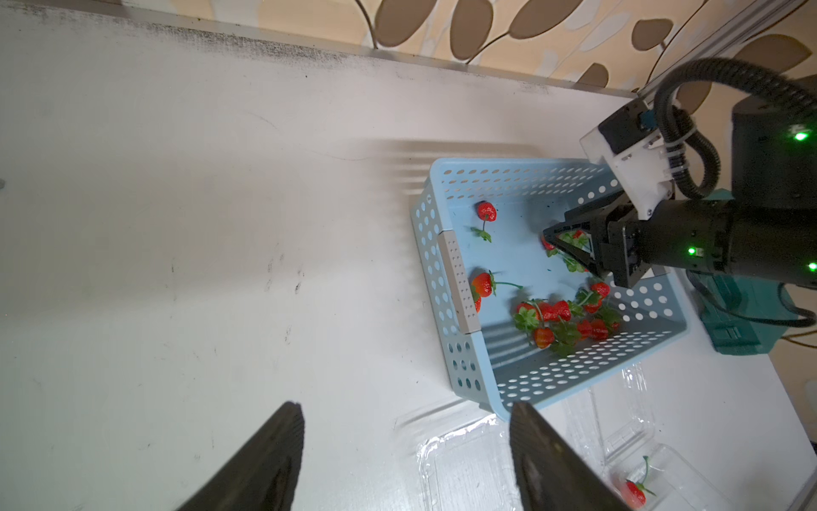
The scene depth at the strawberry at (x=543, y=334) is 329mm.
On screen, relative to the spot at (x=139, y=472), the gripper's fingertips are higher.
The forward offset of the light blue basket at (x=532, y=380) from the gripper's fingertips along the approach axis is 130mm.
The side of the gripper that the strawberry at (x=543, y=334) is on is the right.
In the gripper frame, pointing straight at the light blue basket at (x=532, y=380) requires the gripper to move down.
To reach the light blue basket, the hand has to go right.
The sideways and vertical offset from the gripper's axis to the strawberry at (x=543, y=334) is 157mm to the right and 139mm down.
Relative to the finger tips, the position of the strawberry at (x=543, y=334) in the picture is higher.
